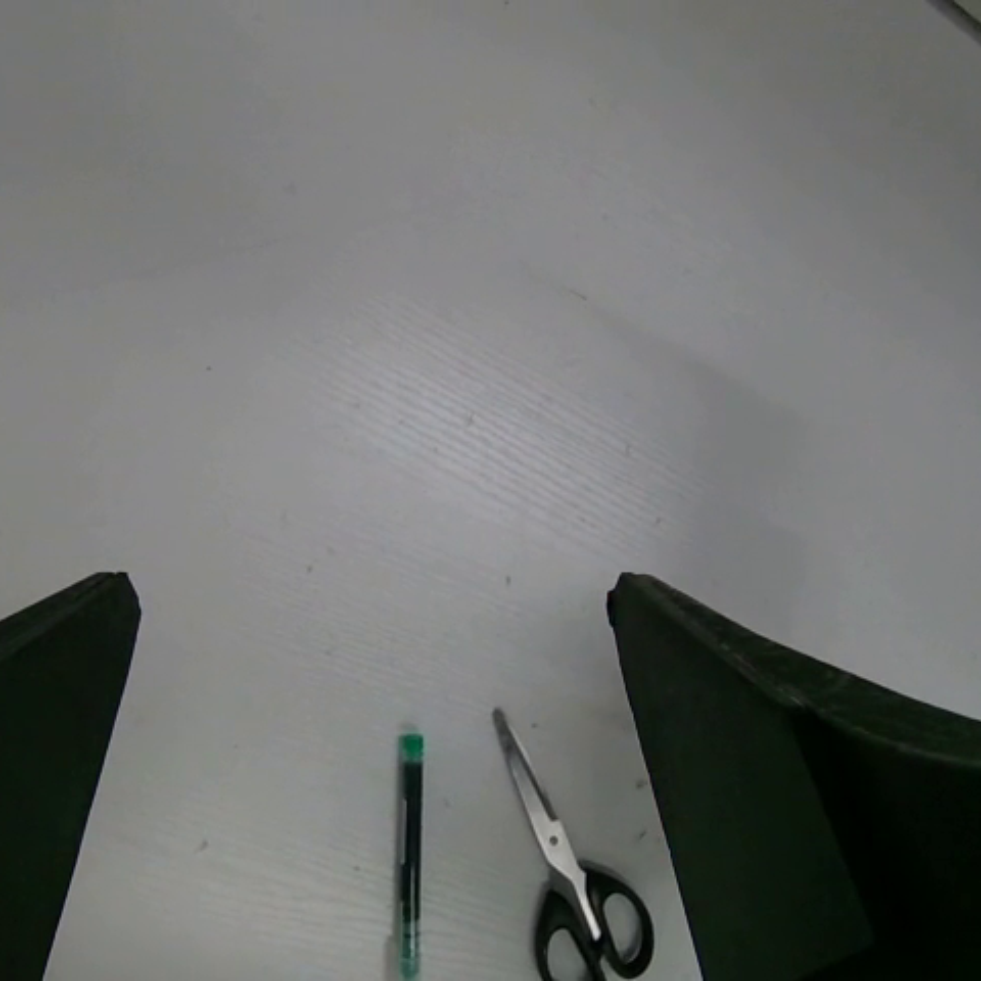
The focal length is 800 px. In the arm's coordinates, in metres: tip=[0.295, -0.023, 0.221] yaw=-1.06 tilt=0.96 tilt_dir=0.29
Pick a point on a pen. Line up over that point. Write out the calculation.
Pen: pixel (409, 746)
Where the gripper would land: (247, 558)
Offset right in the image ~ 0.073 m
Offset up in the image ~ -0.089 m
Image right, in the arm's axes = (cos(yaw), sin(yaw)) = (cos(-1.06), sin(-1.06)) = (0.489, -0.872)
Image up, in the arm's axes = (-sin(yaw), cos(yaw)) = (0.872, 0.489)
Move = offset right * image right + offset up * image up = 0.073 * (0.489, -0.872) + (-0.089) * (0.872, 0.489) = (-0.042, -0.107) m
New position = tip + move = (0.295, -0.023) + (-0.042, -0.107) = (0.253, -0.130) m
Length of the move = sqrt((-0.042)**2 + (-0.107)**2) = 0.115 m
Already lined up (within 0.02 m)? 0.115 >= 0.02, so no
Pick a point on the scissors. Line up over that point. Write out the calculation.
Scissors: pixel (577, 890)
Where the gripper would land: (247, 558)
Offset right in the image ~ 0.161 m
Offset up in the image ~ -0.168 m
Image right, in the arm's axes = (cos(yaw), sin(yaw)) = (cos(-1.06), sin(-1.06)) = (0.489, -0.872)
Image up, in the arm's axes = (-sin(yaw), cos(yaw)) = (0.872, 0.489)
Move = offset right * image right + offset up * image up = 0.161 * (0.489, -0.872) + (-0.168) * (0.872, 0.489) = (-0.068, -0.223) m
New position = tip + move = (0.295, -0.023) + (-0.068, -0.223) = (0.227, -0.246) m
Length of the move = sqrt((-0.068)**2 + (-0.223)**2) = 0.233 m
Already lined up (within 0.02 m)? 0.233 >= 0.02, so no
